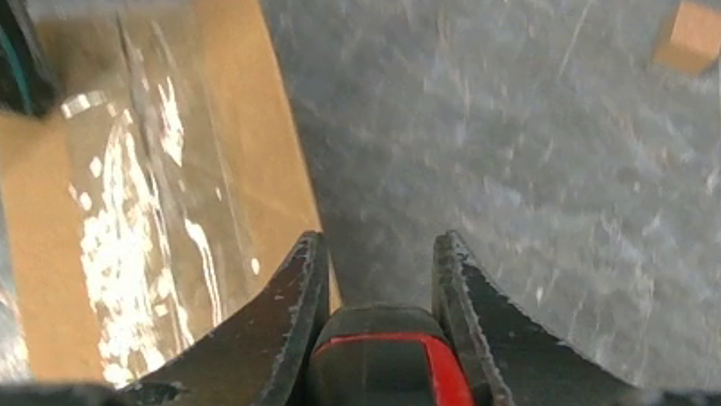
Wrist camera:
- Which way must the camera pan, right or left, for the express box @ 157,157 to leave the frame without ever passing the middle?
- Right
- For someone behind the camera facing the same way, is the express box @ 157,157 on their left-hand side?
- Yes
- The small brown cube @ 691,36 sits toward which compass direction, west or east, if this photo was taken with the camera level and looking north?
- East
